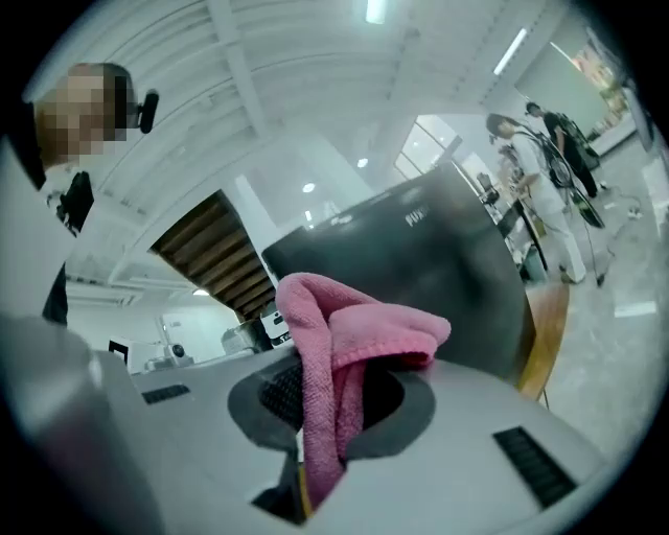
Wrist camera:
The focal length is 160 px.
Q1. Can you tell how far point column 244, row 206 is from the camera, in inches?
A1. 54.9 inches.

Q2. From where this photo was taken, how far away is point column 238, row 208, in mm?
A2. Its depth is about 1390 millimeters.

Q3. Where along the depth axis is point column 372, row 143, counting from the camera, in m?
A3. Looks like 4.871 meters.

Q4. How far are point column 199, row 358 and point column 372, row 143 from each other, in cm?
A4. Best guess: 806.1 centimeters.

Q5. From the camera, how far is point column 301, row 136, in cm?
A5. Its depth is about 129.5 centimeters.

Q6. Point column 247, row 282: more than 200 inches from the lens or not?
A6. No.

